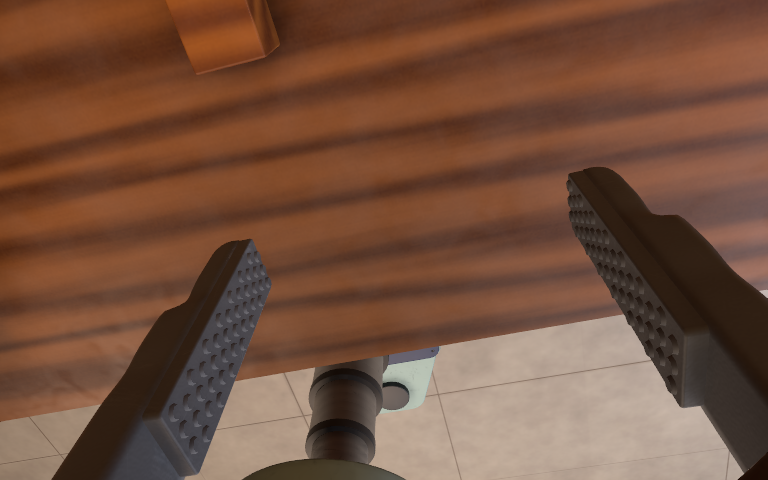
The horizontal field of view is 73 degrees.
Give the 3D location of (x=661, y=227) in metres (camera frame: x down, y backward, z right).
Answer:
(-0.002, -0.094, 0.051)

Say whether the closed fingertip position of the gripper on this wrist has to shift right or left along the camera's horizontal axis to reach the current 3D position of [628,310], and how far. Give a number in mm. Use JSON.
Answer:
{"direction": "right", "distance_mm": 39}

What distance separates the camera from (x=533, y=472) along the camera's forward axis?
2.012m

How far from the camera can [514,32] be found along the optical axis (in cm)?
37.1

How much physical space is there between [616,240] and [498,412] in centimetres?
189.9

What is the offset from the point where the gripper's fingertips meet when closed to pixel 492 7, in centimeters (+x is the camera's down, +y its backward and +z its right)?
(-16.1, -22.8, 6.9)

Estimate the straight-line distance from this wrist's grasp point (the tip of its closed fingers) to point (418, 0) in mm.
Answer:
281

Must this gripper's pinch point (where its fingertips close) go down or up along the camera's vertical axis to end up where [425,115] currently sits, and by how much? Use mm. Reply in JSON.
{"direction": "up", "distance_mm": 95}

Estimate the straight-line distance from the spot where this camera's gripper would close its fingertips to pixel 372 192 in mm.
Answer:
303

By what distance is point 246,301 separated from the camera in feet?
0.412

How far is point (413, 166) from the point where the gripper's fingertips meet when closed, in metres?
0.294

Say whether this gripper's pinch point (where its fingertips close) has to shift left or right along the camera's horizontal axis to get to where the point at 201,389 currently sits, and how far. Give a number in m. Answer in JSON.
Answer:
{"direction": "left", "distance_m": 0.041}

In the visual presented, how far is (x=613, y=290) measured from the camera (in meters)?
0.103

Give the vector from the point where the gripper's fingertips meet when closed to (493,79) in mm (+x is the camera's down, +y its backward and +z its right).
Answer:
(-118, -252, 75)

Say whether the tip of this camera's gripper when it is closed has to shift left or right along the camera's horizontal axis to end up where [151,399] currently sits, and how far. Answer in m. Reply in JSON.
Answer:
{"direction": "left", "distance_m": 0.046}

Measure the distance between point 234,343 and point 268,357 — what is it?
1.421 ft

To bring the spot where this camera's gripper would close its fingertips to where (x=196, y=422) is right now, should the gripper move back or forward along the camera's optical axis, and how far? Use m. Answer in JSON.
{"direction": "back", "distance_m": 0.041}

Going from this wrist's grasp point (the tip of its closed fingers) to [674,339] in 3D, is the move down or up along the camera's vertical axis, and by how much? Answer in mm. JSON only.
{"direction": "down", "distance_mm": 17}

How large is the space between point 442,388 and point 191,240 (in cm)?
148.5

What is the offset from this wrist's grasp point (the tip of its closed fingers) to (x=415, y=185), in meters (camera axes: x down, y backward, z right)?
(-0.043, -0.296, 0.020)
